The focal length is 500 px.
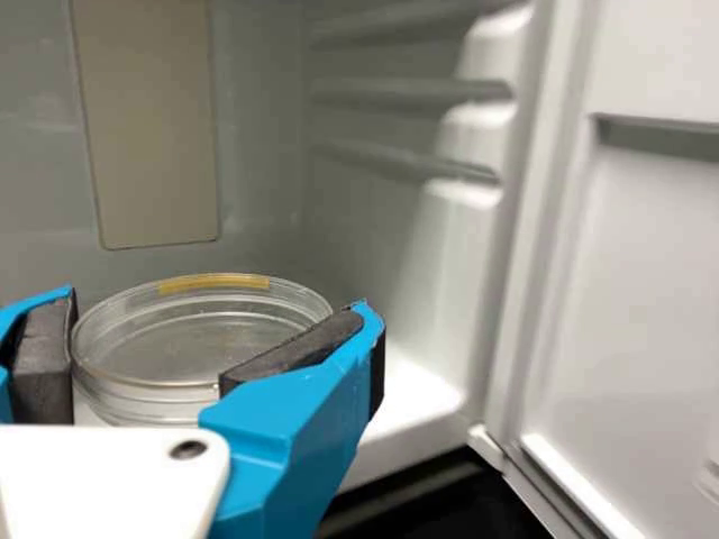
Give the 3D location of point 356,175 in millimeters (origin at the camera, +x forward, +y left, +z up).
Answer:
(443, -1, 79)

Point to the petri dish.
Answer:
(181, 343)

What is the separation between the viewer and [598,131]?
0.245 metres

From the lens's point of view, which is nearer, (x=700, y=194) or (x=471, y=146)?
(x=700, y=194)

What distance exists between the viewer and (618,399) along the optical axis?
0.816 feet

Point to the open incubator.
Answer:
(393, 168)

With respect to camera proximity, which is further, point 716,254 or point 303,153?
point 303,153

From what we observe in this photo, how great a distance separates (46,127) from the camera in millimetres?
422

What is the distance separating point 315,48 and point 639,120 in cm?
32.9

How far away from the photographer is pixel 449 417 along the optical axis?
0.334 m

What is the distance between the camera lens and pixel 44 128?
0.421 meters

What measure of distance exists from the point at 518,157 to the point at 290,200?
290mm

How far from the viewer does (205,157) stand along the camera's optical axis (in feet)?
1.591

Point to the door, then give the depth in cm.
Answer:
[652, 338], 22.7 cm

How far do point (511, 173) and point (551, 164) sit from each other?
0.027 meters

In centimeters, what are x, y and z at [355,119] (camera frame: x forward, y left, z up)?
(43.3, 0.0, 12.5)

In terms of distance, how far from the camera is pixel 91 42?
0.419 metres

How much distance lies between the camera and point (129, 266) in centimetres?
49.4

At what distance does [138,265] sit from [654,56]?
450 mm

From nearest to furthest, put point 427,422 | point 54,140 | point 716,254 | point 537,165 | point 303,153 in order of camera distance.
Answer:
1. point 716,254
2. point 537,165
3. point 427,422
4. point 54,140
5. point 303,153
